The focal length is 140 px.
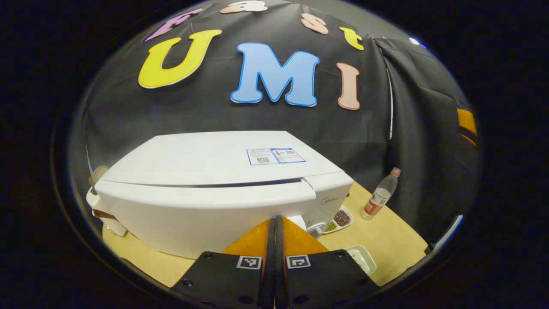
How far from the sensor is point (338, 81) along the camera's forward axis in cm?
52.3

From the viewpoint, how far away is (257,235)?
0.10m

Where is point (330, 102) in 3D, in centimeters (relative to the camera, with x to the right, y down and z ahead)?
(26.3, -29.0, 55.6)

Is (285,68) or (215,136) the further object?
(285,68)

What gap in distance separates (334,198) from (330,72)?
2.111 feet

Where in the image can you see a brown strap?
(105, 214)

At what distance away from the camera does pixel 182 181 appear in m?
0.14

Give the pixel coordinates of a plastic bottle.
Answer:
(379, 195)

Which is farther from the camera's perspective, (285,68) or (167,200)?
(285,68)

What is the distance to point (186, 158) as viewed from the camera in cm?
19.8

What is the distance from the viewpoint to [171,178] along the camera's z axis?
142mm

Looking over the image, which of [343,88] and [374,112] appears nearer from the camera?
[343,88]

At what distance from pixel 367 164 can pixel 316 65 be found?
71.2cm

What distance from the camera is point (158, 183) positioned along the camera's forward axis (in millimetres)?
126

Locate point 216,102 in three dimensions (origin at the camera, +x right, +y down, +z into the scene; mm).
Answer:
(-208, -223, 426)

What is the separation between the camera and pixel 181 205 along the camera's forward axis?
0.355 ft

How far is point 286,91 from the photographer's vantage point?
1.600ft

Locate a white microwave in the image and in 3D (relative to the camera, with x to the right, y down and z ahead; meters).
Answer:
[214, 180], at (-0.072, 0.032, 0.153)

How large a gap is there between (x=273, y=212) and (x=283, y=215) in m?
0.01

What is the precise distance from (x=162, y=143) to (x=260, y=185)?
295 millimetres
